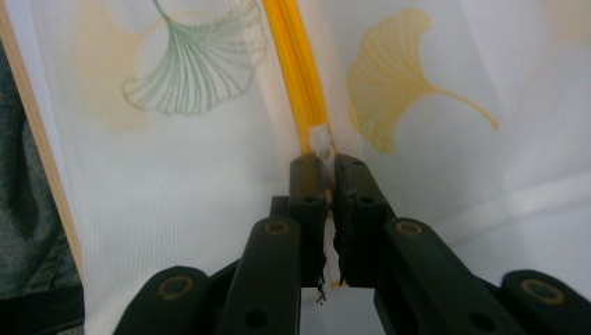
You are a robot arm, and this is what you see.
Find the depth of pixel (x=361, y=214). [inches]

~2.9 inches

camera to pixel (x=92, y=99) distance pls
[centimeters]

~12.1 centimeters

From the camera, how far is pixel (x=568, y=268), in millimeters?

~130 millimeters

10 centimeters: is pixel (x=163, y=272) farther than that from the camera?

no

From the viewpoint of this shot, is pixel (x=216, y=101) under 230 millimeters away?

yes

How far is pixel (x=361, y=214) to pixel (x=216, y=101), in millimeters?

~79 millimeters

